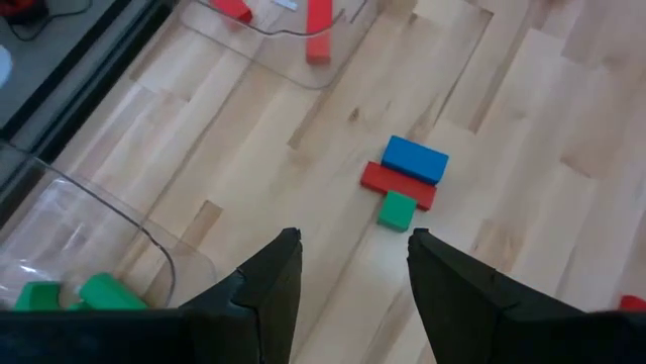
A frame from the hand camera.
> how far is the hand from the blue block @ <414, 160> at the finger tips
(Unit: inches) Leave out the unit.
9.0
> Determine the lateral and vertical displacement of the end effector required to align it with the green cylinder @ <104, 293> in the end effector's frame. (Unit: inches)
left 8.5, then down 5.6
> Is the green block @ <398, 208> on the gripper's right or left side?
right
> How far ahead of your fingertips is the green block @ <398, 208>, counting only the way the gripper faces in inches? Leave out the unit.
7.3
> In gripper-forward terms, how far away is the green cylinder @ <104, 293> from the tips in inches? Leave out the unit.
5.9
> Give the distance from the end effector fingertips to the red block @ <382, 180>. (Unit: inches) Leave out the unit.
8.9
